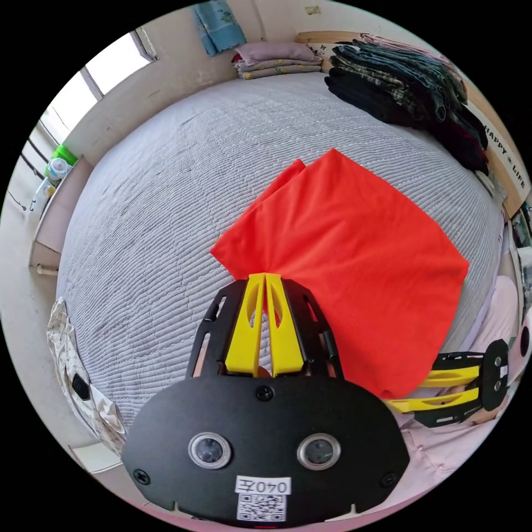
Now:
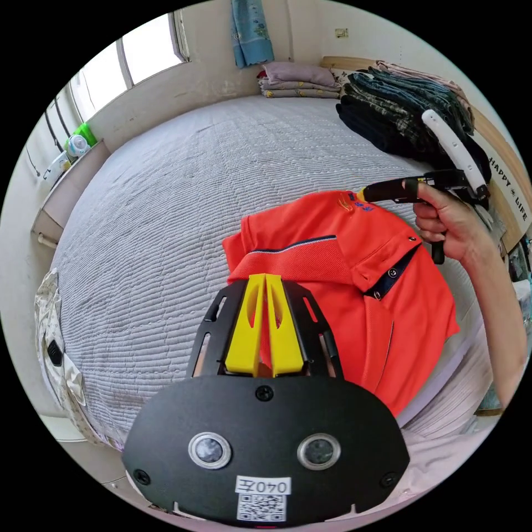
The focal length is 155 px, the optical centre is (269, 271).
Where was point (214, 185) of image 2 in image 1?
[218, 176]
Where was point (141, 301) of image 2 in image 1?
[165, 318]
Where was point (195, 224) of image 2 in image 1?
[209, 222]
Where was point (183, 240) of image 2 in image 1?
[199, 242]
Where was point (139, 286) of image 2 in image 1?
[159, 302]
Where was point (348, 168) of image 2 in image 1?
[355, 142]
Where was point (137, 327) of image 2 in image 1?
[168, 347]
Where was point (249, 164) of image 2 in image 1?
[251, 148]
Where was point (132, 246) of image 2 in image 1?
[140, 258]
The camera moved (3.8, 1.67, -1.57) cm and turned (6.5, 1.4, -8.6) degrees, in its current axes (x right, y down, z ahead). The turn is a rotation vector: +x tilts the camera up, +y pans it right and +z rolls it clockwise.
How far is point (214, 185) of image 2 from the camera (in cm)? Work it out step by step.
In image 1: (218, 176)
Lens distortion: too large to triangulate
Depth by eye ≈ 28.2 cm
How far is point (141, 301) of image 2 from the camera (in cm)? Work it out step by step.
In image 1: (165, 318)
Lens distortion: too large to triangulate
Depth by eye ≈ 18.7 cm
